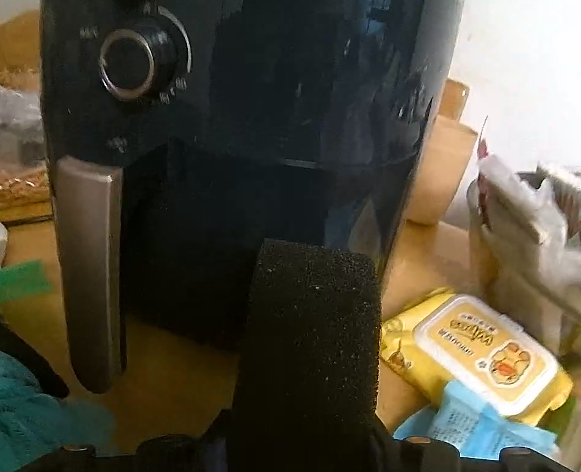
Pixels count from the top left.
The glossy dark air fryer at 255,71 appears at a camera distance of 0.185 m.
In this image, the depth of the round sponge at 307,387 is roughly 0.107 m.
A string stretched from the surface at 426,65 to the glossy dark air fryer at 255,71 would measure 0.089 m.
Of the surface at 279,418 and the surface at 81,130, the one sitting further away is the surface at 81,130.
